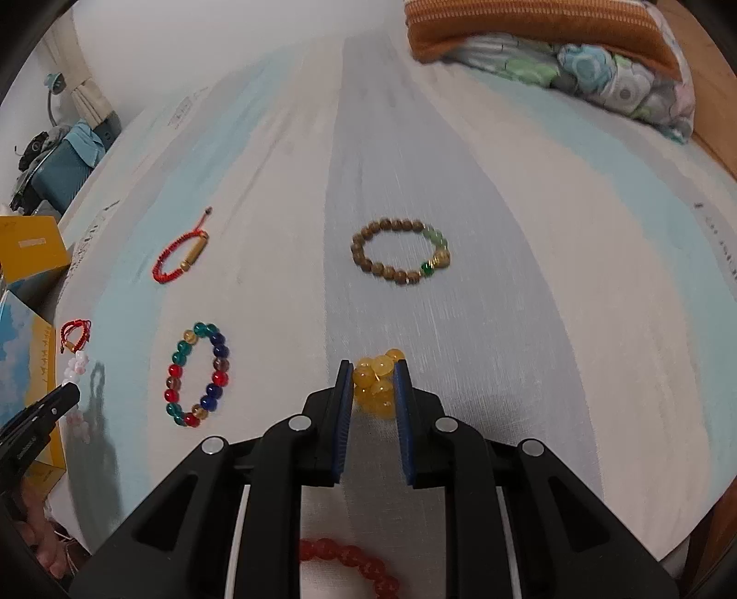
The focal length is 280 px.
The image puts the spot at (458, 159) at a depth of 0.251 metres.
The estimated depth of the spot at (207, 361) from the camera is 0.166 metres.
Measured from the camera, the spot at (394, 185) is 0.234 metres away.
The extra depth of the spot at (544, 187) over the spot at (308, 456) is 0.153 metres.
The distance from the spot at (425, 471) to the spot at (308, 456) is 0.031 metres.
